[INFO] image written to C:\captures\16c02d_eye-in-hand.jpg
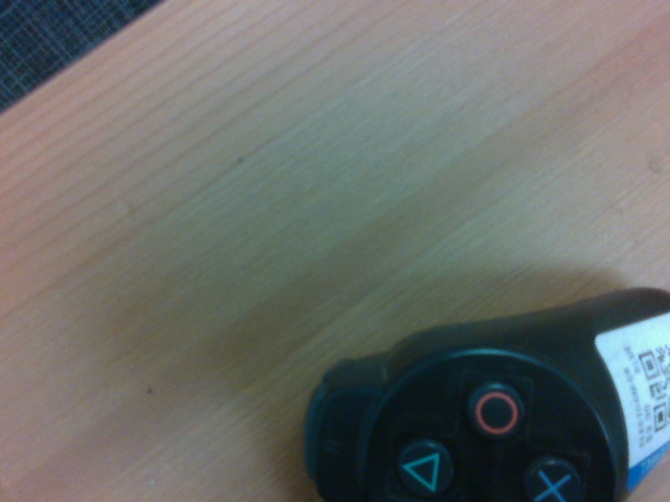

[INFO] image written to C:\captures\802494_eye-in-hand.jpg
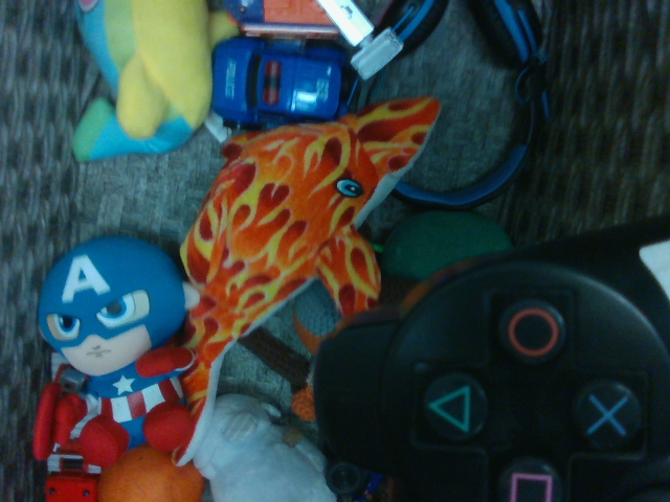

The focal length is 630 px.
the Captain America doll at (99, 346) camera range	380 mm.
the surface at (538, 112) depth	405 mm.
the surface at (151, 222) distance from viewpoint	447 mm.
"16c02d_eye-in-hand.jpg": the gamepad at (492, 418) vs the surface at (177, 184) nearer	The gamepad at (492, 418).
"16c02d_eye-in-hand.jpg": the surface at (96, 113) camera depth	153 mm.
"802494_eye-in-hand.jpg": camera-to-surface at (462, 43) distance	419 mm.
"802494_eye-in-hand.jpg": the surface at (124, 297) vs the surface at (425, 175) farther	The surface at (425, 175).
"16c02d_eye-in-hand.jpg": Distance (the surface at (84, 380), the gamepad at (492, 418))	99 mm.
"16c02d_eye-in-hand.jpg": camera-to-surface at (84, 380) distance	156 mm.
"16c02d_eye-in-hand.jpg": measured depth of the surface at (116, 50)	153 mm.
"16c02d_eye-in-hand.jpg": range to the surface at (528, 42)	160 mm.
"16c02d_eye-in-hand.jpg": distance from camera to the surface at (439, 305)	162 mm.
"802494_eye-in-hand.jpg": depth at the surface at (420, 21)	388 mm.
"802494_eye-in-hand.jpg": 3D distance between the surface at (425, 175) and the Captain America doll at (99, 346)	235 mm.
